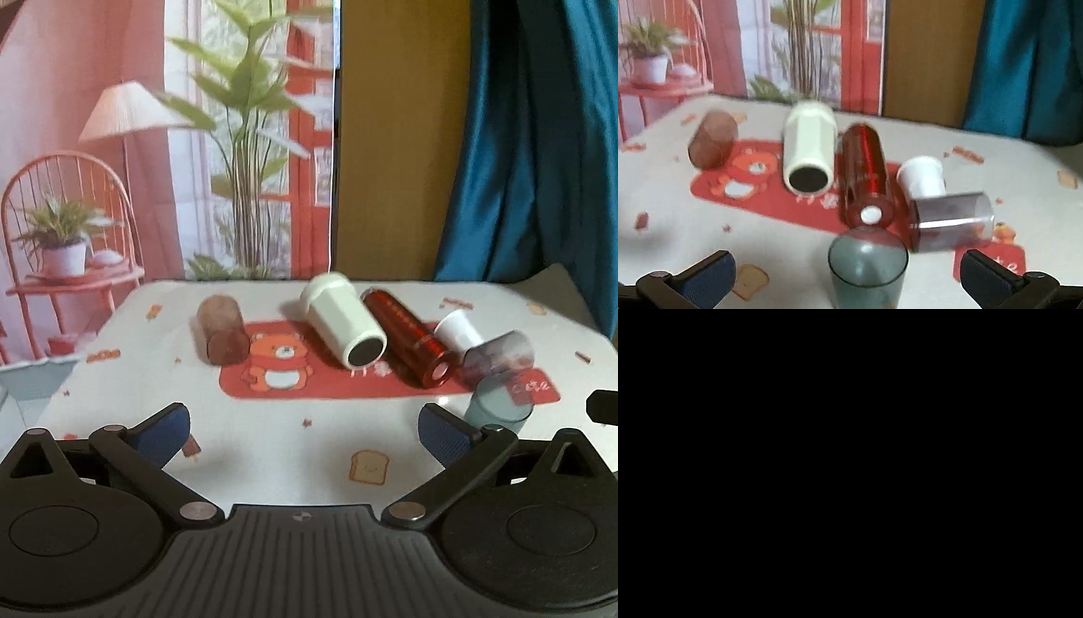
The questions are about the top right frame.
Measured point to point, the red bottle seen at (866, 179) and the big white cup seen at (808, 151) are 0.089 m apart.
The estimated width of the big white cup seen at (808, 151) is 0.078 m.
